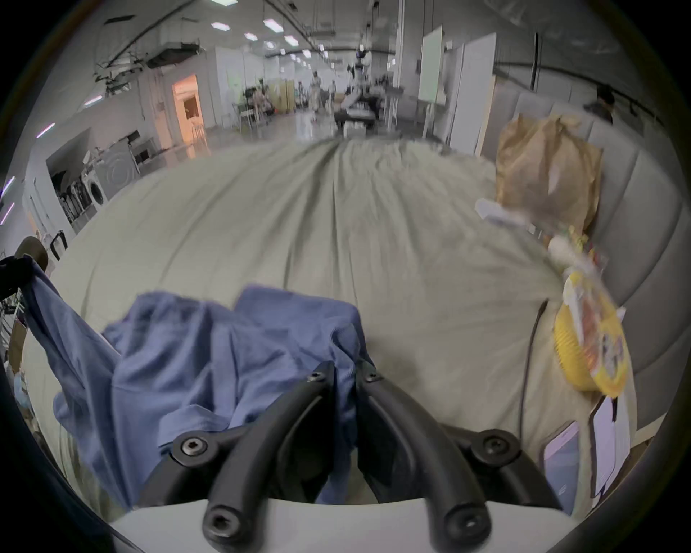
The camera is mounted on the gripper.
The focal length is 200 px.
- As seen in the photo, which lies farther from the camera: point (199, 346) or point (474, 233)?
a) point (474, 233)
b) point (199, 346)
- a) point (474, 233)
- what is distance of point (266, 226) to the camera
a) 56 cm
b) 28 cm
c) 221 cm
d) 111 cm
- b) 28 cm
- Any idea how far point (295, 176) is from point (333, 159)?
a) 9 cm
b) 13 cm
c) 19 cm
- b) 13 cm
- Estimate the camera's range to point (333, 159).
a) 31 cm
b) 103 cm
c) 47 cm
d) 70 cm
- c) 47 cm
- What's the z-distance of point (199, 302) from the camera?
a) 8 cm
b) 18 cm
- b) 18 cm
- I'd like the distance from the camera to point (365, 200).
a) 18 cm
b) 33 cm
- b) 33 cm
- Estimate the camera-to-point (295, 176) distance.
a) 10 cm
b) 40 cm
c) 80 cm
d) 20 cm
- b) 40 cm
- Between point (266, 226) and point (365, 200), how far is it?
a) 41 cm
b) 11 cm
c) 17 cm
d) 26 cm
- c) 17 cm
